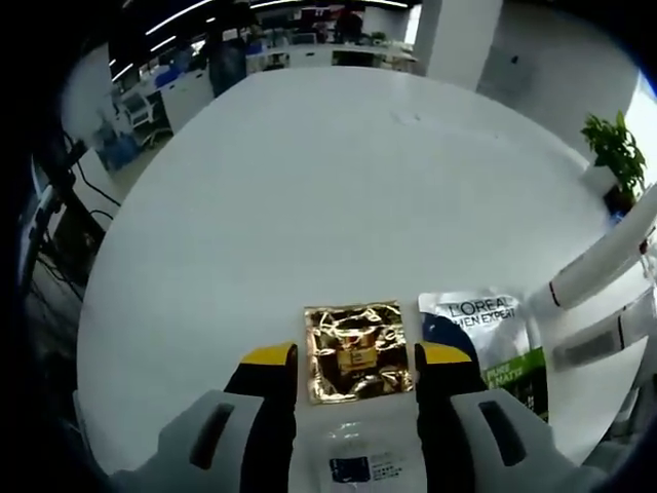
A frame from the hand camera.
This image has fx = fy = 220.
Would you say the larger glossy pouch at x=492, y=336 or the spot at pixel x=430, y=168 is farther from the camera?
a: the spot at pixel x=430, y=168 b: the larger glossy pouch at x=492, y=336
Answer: a
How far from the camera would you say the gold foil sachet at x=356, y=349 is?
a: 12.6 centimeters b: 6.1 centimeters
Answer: a
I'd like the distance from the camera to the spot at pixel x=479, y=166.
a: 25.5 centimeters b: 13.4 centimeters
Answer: a
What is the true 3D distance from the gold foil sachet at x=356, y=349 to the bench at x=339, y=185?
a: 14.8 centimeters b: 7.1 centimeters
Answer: a
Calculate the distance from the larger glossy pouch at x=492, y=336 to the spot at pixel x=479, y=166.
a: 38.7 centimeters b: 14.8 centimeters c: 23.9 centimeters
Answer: c
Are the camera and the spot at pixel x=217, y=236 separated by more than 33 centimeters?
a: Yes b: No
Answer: b
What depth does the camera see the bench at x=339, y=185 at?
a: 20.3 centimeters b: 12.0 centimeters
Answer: a
